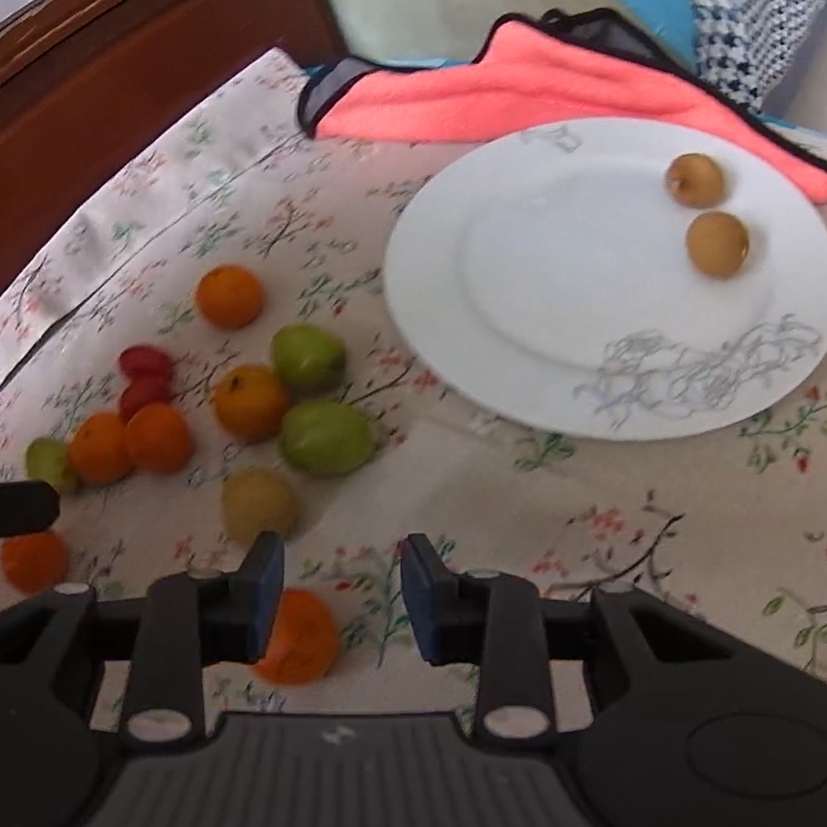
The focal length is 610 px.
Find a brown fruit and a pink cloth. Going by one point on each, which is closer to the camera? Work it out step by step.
Brown fruit: pixel (260, 505), depth ≈ 20.7 cm
Pink cloth: pixel (508, 90), depth ≈ 31.3 cm
Compare the depths: 20.7 < 31.3
Answer: brown fruit
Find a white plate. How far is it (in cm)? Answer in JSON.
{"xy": [549, 281], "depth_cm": 24.3}
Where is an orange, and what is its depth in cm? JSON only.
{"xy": [301, 640], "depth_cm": 17.1}
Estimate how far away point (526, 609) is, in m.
0.083
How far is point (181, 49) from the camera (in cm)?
39.3
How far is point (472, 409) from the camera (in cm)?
22.2
